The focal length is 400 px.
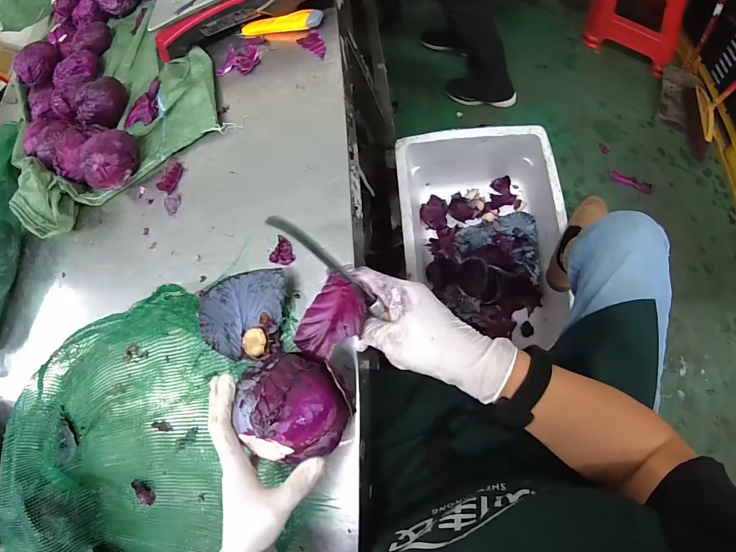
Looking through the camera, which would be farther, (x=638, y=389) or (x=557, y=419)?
(x=638, y=389)

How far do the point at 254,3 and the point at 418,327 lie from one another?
1.684 ft

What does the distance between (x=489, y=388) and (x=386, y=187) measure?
0.867m

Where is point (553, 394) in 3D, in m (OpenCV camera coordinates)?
(0.152, 0.092, 0.286)

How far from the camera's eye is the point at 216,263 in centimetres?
46.9

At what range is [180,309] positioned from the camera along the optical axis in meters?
0.436

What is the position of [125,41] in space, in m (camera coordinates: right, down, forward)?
(-0.497, -0.521, 0.628)

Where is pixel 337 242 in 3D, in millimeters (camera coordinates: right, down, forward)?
(-33, -37, 433)

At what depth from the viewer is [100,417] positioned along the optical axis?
1.552 feet

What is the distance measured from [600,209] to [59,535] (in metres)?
1.208

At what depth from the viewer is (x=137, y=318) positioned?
42.9 centimetres

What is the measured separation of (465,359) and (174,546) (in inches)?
17.08

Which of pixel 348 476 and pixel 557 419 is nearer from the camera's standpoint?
pixel 557 419

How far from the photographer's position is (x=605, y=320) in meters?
0.409

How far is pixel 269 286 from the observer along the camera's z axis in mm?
427

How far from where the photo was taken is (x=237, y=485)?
0.289m

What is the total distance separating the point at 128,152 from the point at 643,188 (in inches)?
57.72

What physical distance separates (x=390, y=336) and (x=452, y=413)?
22.8 cm

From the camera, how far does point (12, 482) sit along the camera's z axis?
1.241 ft

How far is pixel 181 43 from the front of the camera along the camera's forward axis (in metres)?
0.523
